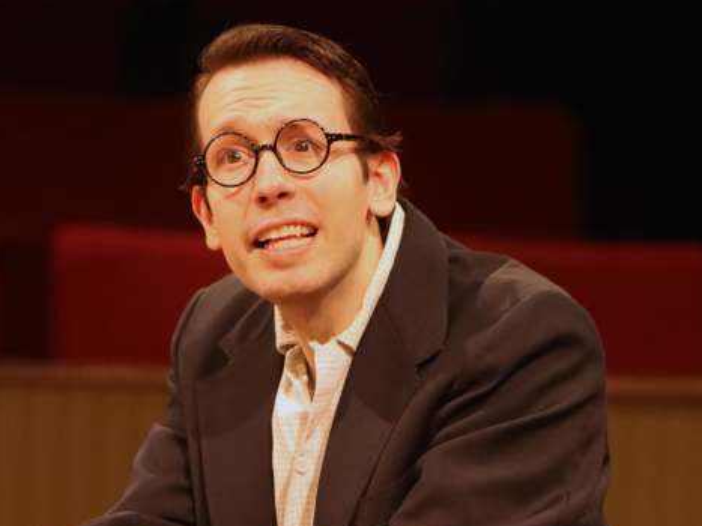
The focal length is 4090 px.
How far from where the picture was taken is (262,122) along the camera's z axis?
197 inches

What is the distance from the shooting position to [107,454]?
8.69m

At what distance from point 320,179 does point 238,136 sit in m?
0.12

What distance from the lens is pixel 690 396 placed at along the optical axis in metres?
8.81

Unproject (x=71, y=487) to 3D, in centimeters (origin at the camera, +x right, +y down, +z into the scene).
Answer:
(-60, 48, 872)

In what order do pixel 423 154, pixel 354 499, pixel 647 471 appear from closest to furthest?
pixel 354 499 < pixel 647 471 < pixel 423 154

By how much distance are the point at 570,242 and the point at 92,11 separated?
1.83 metres

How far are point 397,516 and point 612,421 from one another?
160 inches

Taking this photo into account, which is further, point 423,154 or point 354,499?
point 423,154

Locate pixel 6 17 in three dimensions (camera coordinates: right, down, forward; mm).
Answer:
(-981, -700, 11653)

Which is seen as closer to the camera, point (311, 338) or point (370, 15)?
point (311, 338)

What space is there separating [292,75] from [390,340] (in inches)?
13.8

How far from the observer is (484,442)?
473 centimetres

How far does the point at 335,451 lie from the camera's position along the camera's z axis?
498 centimetres

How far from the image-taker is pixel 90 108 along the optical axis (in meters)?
10.5

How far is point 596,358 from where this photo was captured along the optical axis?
4964mm

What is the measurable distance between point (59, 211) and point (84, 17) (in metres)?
1.38

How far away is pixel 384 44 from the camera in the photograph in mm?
11945

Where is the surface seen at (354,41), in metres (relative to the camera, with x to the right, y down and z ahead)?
(0.01, -0.64, 11.81)

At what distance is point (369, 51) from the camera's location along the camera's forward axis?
468 inches

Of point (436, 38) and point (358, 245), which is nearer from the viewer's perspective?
point (358, 245)

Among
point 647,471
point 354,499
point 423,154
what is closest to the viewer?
point 354,499

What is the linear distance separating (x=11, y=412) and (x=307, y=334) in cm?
352
